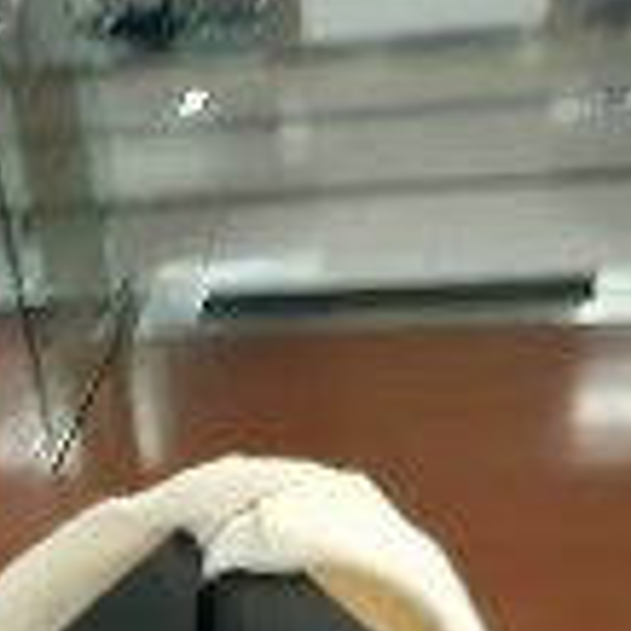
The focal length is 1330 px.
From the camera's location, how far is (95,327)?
3554 millimetres

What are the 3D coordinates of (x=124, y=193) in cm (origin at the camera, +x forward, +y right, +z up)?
(343.3, -49.8, 31.8)

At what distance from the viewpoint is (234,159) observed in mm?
3363

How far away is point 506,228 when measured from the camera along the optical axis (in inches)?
132.29

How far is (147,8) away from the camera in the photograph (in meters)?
3.050

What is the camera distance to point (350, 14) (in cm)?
302.9

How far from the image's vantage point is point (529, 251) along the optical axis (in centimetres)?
338.3

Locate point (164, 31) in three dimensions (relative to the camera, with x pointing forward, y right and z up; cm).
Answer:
(307.5, -35.1, 66.4)

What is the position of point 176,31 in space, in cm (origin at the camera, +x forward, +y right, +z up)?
(307.2, -32.4, 66.3)

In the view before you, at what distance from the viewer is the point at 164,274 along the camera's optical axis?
3553mm

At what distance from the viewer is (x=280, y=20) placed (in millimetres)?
3016

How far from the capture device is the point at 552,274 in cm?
337.9
